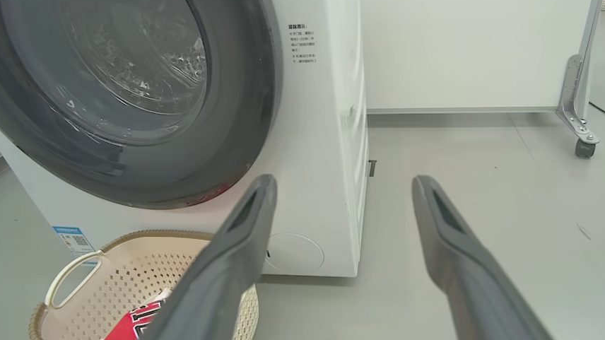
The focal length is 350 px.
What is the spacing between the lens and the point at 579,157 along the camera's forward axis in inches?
33.95

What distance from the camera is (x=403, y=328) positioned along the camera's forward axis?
0.552m

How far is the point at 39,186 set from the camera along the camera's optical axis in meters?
0.656

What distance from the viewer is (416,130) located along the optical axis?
3.718 feet

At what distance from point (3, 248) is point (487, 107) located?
1401 mm

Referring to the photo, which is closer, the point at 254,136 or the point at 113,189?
the point at 254,136

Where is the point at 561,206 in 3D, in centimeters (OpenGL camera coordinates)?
(58.2, -8.1, -72.4)

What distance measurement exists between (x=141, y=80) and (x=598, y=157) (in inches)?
42.32

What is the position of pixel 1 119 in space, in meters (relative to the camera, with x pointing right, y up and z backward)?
(-0.449, 0.076, -0.544)

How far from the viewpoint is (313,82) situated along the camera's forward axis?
0.439 m

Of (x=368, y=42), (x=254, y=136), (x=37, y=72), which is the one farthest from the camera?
(x=368, y=42)

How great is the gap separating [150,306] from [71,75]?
378 mm

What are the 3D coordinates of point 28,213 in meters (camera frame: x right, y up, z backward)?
(-0.808, -0.128, -1.068)

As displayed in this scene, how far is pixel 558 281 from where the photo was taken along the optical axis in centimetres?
56.8

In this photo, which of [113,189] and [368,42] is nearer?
[113,189]

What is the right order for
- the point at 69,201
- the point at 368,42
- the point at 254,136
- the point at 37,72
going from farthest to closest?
the point at 368,42
the point at 69,201
the point at 37,72
the point at 254,136

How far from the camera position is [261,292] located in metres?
0.667

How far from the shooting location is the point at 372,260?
690mm

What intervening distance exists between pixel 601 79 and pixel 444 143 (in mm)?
810

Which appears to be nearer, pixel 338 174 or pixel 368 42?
pixel 338 174

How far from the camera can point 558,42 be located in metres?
0.894

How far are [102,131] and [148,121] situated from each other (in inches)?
2.87

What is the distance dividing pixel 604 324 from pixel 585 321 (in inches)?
1.08
